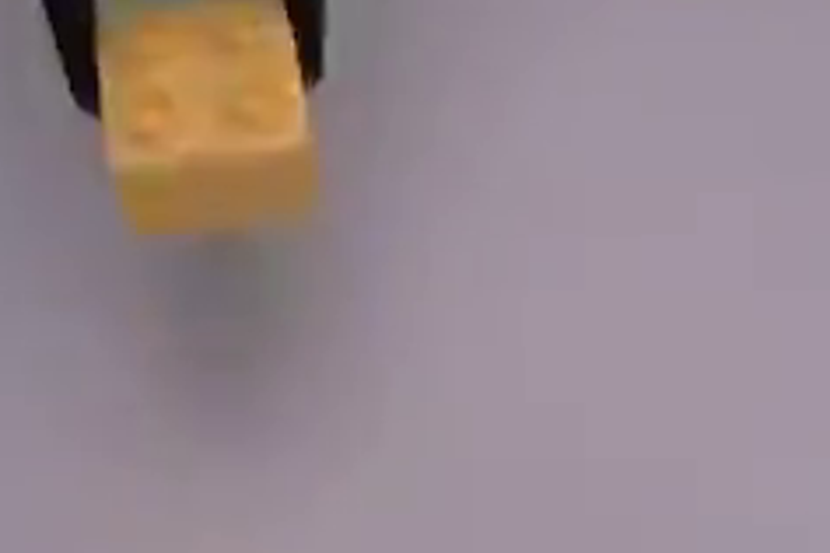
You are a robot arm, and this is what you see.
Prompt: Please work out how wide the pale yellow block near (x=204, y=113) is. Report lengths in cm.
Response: It's about 3.2 centimeters across.

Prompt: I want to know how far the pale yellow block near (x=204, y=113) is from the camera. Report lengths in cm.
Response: 21.7 centimeters.

